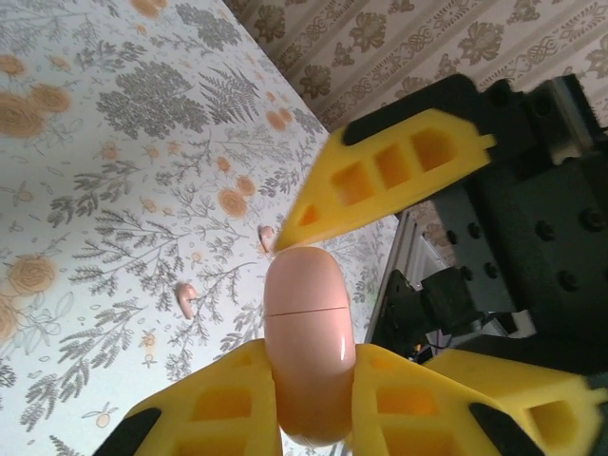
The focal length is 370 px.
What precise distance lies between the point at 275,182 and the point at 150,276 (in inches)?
9.51

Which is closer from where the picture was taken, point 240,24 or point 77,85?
point 77,85

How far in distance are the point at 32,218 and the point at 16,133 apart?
78mm

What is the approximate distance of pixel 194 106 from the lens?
47.6 cm

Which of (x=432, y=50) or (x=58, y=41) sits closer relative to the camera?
(x=58, y=41)

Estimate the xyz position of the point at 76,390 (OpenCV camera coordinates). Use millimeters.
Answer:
(-159, 112, 252)

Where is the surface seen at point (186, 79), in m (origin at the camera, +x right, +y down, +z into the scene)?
(-0.161, -0.199, 0.490)

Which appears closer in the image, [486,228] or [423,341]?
[486,228]

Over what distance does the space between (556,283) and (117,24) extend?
523mm

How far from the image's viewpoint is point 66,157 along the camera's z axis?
0.323 metres

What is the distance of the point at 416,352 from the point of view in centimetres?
57.8

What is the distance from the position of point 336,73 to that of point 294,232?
0.693m

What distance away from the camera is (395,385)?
0.069 m

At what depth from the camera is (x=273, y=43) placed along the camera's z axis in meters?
0.735

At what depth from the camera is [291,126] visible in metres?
0.629

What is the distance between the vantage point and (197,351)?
327 mm

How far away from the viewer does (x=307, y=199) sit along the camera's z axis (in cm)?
10.2

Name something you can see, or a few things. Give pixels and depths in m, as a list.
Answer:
- floral table [85, 189]: 0.321 m
- pink charging case [305, 309]: 0.078 m
